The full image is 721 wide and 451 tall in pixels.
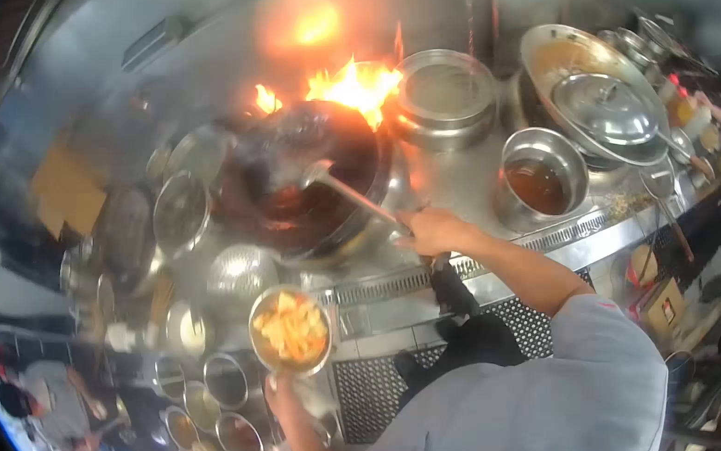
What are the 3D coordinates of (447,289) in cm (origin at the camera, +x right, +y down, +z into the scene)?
(19.9, 15.1, 62.6)

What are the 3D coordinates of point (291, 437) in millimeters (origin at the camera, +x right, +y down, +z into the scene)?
(-126, 368, 382)

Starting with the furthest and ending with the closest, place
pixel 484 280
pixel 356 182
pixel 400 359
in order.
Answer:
pixel 400 359, pixel 356 182, pixel 484 280

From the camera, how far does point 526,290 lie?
14.71 inches

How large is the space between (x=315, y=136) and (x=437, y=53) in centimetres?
47.0

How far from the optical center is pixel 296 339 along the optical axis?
0.499 m

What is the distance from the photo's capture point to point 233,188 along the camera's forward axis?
76.3 centimetres

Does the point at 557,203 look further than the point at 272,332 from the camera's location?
Yes

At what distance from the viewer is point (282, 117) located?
79.2 cm

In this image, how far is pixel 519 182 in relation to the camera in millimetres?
714

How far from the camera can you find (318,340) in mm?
507

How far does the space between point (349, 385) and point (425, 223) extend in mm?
1203

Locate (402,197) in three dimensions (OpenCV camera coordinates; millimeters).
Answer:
(116, -77, 784)

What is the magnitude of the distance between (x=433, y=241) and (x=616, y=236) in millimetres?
653

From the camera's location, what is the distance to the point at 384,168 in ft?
2.404

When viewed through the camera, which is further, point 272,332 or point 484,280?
point 484,280

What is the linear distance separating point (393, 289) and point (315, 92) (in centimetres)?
59.9

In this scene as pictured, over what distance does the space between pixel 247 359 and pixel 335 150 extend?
2.118 feet

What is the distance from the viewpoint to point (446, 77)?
734 mm

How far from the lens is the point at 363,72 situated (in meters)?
0.650

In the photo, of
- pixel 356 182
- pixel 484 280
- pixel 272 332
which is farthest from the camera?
pixel 356 182

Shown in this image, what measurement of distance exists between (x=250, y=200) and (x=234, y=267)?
0.214 metres
